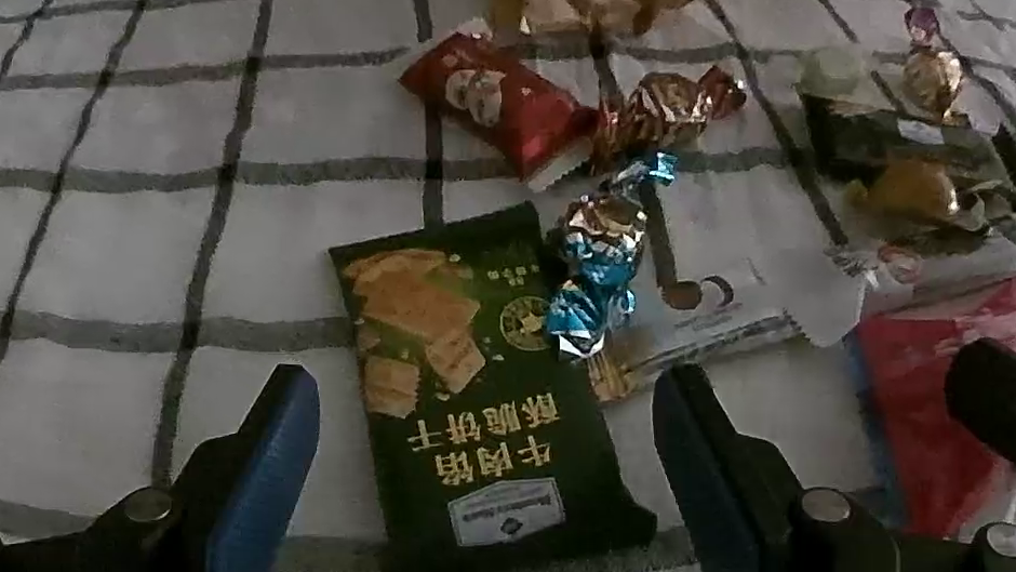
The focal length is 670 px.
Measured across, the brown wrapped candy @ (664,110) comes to 2.2 centimetres.
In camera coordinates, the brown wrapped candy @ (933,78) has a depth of 20.3 centimetres.
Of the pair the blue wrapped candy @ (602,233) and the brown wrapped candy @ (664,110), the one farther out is the brown wrapped candy.
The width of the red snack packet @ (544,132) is 2.3 centimetres.
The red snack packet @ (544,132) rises 1.7 centimetres from the table.
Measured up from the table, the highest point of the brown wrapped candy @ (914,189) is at 1.8 centimetres.
